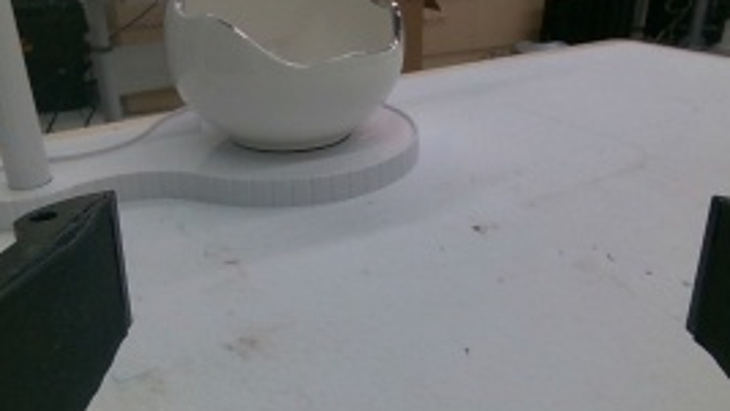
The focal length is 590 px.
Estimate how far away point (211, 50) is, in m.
0.29
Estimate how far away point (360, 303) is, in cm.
22.8
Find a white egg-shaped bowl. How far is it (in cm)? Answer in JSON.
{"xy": [281, 31], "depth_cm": 37.6}
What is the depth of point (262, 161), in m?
0.32
